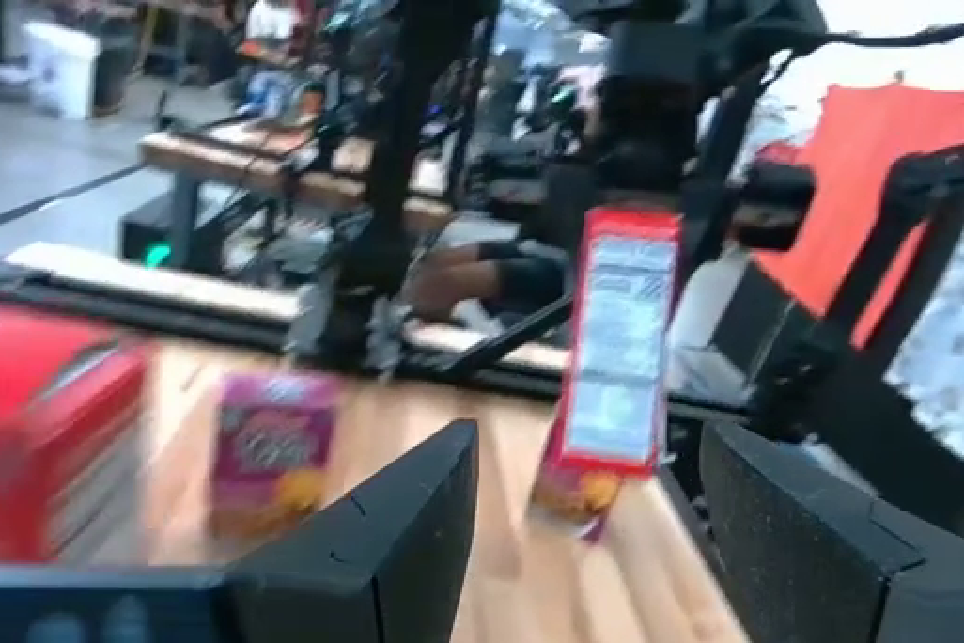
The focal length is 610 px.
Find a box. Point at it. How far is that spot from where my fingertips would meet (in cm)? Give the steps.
Where the fingertips would meet: pixel (600, 450), depth ≈ 11.0 cm
Box: pixel (279, 405), depth ≈ 39.2 cm
Ahead = object depth − fingertip depth = 39.2 − 11.0 = 28.2 cm
Right of the fingertips ≈ -18.1 cm
Down from the fingertips ≈ 2.0 cm
Total distance = √(ahead² + right² + down²) = √(28.2² + (-18.1)² + 2.0²) = 33.6 cm
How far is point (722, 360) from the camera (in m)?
3.911
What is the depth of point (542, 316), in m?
0.750
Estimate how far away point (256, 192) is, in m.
1.611
